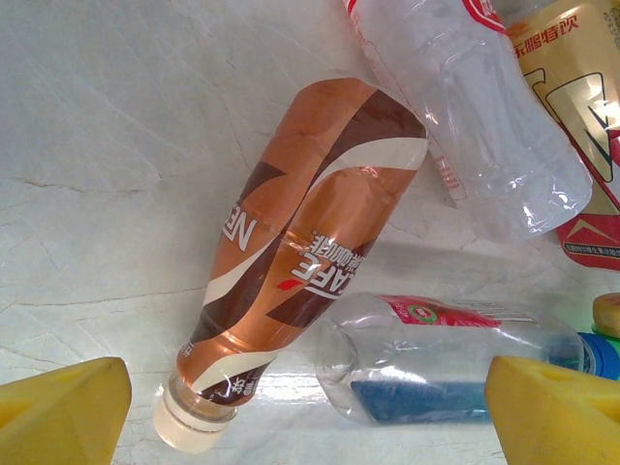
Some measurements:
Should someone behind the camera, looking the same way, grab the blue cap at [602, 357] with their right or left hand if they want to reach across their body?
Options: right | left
left
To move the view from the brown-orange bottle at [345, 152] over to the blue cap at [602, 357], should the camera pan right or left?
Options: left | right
right
